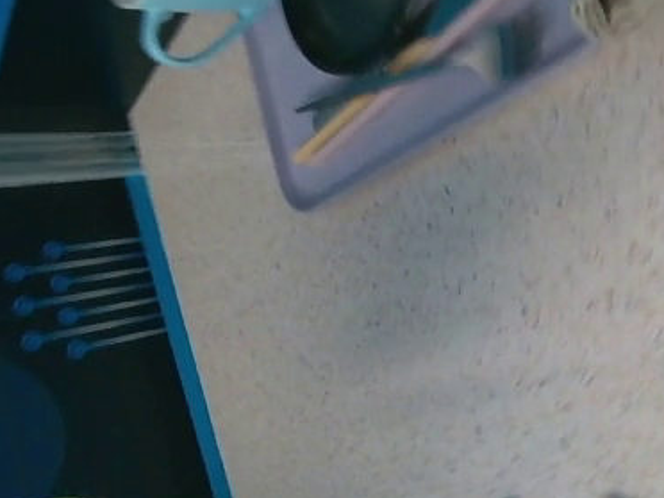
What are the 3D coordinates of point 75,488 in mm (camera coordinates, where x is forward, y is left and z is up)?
(737, 257, -243)

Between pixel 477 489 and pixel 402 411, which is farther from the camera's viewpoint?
pixel 402 411

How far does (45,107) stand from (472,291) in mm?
539

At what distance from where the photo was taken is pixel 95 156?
0.83 meters

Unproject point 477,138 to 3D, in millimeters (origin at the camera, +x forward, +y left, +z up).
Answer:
(374, -79, 60)

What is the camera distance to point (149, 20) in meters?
0.47

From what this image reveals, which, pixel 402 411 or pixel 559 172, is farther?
pixel 402 411

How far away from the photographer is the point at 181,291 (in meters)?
0.75

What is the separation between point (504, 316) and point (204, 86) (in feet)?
1.25

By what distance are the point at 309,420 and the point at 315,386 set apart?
0.03 m

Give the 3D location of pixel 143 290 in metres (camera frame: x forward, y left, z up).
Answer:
(0.831, 0.212, -0.048)

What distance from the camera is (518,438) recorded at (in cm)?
37.6

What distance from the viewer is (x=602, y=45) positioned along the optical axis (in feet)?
0.99

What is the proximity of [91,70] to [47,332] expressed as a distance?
273 mm

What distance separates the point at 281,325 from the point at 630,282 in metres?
0.33

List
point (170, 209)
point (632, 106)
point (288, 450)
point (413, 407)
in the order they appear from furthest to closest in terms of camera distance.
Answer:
point (170, 209)
point (288, 450)
point (413, 407)
point (632, 106)

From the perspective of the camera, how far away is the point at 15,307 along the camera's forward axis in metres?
0.76

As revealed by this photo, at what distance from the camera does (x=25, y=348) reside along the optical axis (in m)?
0.75

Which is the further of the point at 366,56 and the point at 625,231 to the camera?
the point at 366,56

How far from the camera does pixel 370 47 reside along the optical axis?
414mm

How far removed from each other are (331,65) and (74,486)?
0.52 meters

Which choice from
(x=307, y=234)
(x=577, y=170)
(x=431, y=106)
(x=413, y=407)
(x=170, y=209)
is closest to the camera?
(x=577, y=170)

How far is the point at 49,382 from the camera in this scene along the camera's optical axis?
29.50 inches
